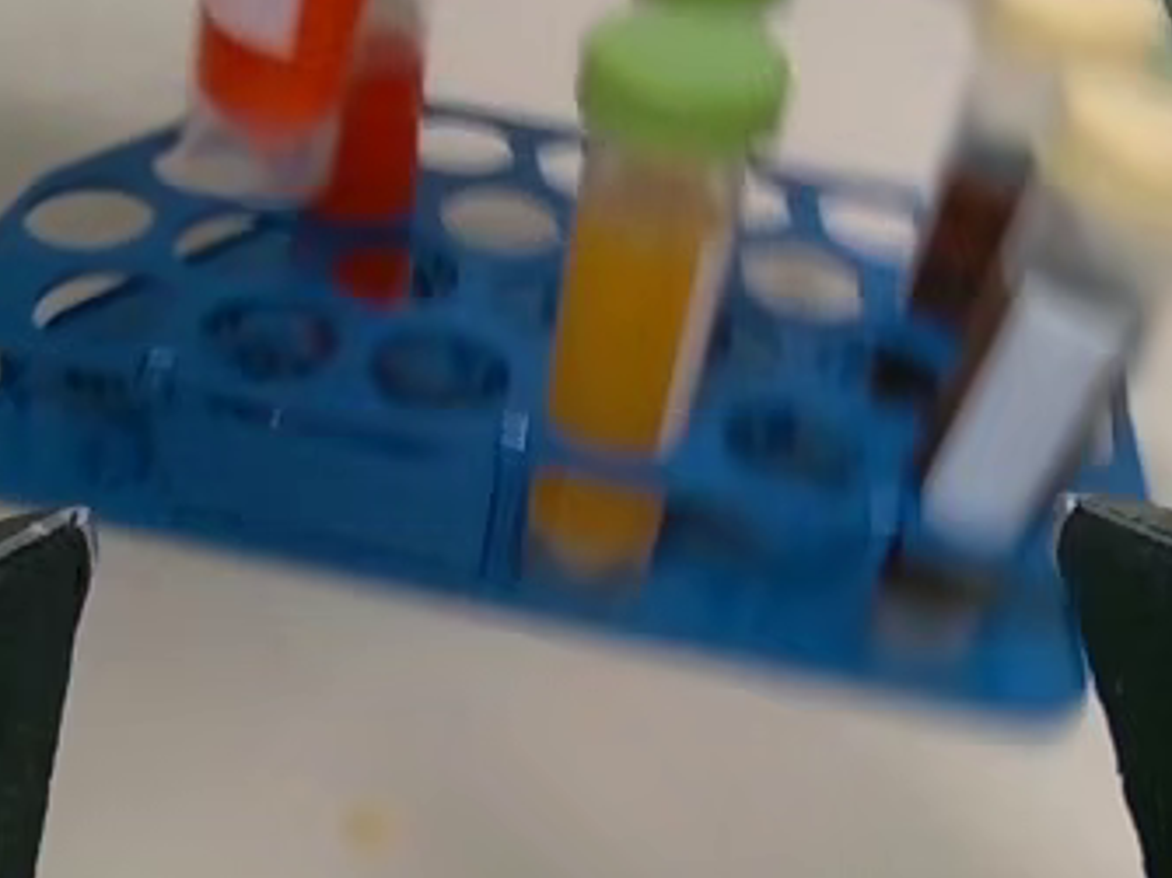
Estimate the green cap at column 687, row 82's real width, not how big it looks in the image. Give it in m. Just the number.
0.034
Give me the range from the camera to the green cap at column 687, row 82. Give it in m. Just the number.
0.222
